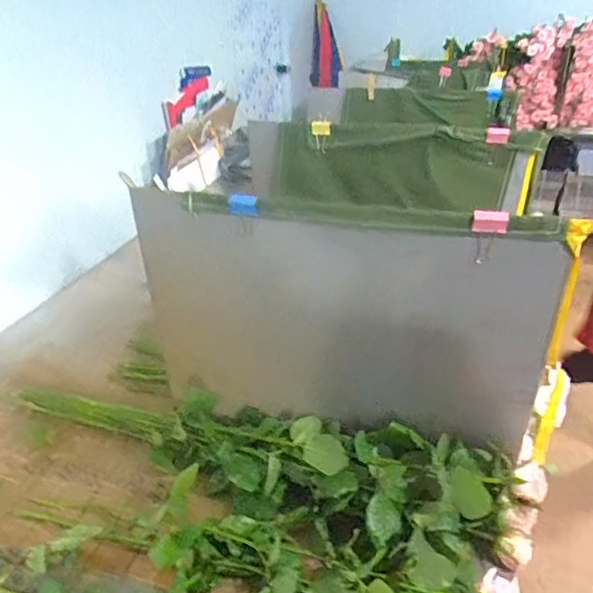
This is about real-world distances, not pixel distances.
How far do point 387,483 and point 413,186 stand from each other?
502 mm

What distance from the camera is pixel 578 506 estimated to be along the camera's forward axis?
5.021 feet

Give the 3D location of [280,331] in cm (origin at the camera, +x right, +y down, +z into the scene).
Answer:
(-2.0, 4.6, 67.8)

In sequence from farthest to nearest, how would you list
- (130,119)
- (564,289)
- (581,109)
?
(581,109)
(130,119)
(564,289)

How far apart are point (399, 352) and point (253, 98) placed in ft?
6.587

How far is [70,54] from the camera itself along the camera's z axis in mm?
1945

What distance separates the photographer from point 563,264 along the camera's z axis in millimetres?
528

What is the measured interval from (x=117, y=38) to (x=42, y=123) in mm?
524

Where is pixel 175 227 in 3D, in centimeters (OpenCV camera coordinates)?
(-14.0, -8.0, 60.1)

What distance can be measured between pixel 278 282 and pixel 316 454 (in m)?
0.234

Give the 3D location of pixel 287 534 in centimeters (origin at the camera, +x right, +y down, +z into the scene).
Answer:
(-1.2, 29.8, 64.9)

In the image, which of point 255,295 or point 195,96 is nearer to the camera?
point 255,295

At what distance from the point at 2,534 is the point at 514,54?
2.458 metres

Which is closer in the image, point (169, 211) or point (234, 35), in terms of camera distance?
point (169, 211)

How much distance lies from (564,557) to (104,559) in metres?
1.290

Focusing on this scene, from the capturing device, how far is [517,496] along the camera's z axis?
61.8cm

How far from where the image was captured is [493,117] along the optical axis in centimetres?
115.5

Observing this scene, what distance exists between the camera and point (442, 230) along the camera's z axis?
0.527m

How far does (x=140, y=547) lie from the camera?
0.645 m

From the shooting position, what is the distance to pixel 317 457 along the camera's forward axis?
671 millimetres

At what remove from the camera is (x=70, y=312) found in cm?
105.0

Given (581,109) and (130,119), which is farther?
(581,109)

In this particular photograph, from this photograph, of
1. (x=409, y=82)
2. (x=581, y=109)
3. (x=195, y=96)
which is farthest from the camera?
(x=581, y=109)
